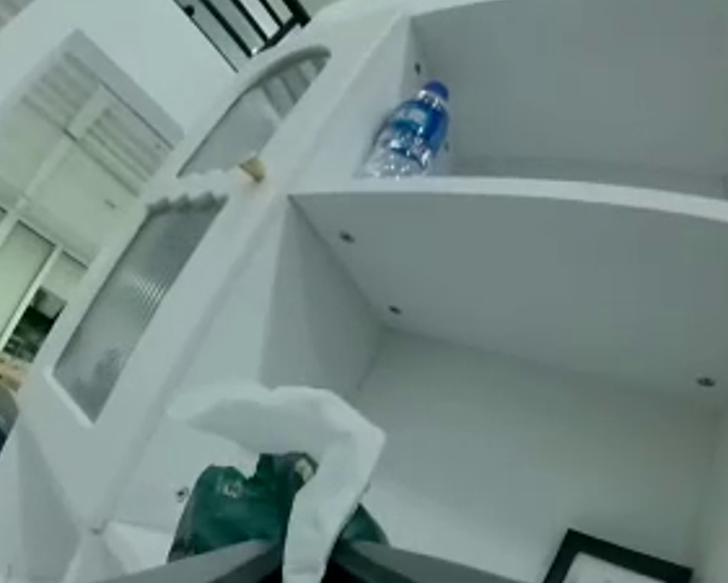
- What is the depth value of the point at <612, 449> (cm)? Digits only.
= 32.5
- how far away is the point at <472, 86> from the camera in this shot
Measure in cm. Digits only.
= 49.5
- How far does the camera sit from the point at <568, 141> (cm)? Digits only.
= 49.3
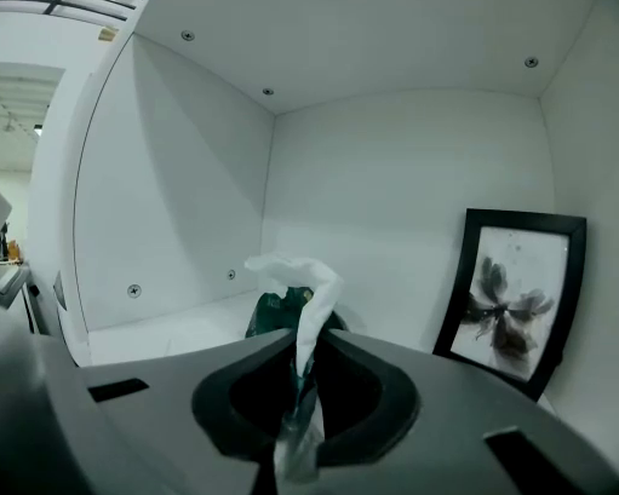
- What is the depth value of the point at <268, 160> (cm)? Digits only.
= 27.9
- how far away is the point at <321, 167> from the camera in this shot
Measure in cm. Digits only.
= 23.2
- How far does the camera sit from the point at <446, 253> (cm)? Digits only.
= 15.9
